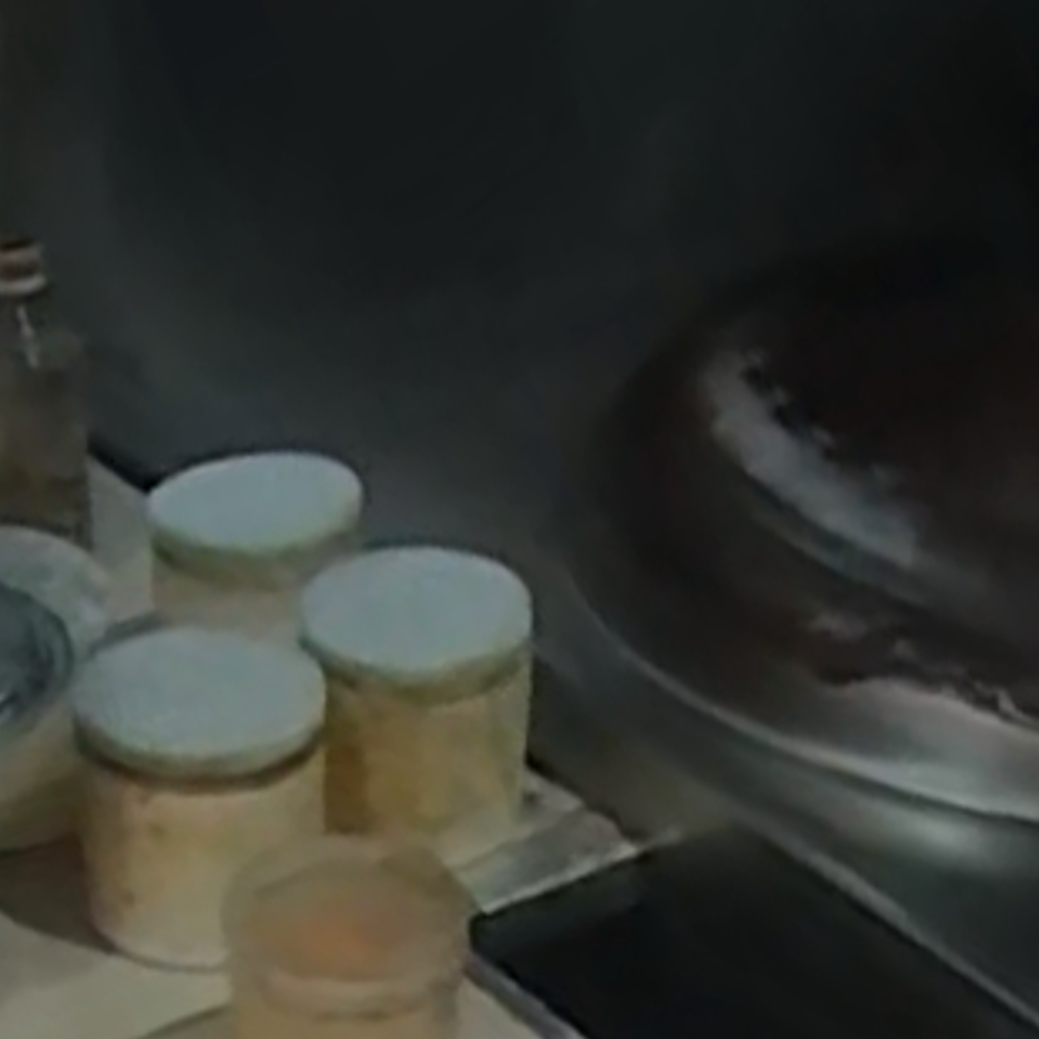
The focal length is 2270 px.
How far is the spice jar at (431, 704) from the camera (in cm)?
97.9
